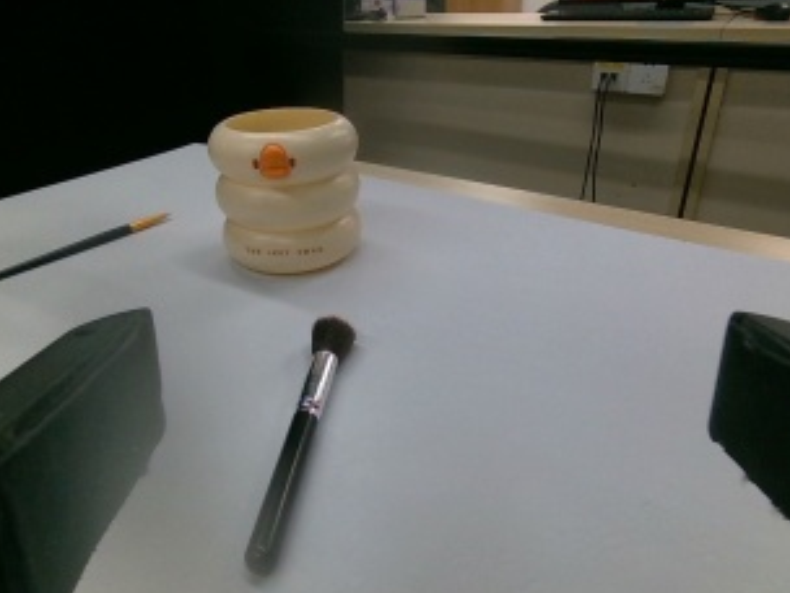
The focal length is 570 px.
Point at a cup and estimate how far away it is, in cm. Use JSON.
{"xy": [281, 206], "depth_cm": 36.5}
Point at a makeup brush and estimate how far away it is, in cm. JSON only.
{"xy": [294, 459], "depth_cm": 23.2}
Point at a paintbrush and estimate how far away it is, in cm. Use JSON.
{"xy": [79, 248], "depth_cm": 44.7}
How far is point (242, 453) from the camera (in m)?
0.248
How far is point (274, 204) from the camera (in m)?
0.365
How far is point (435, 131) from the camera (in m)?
1.708
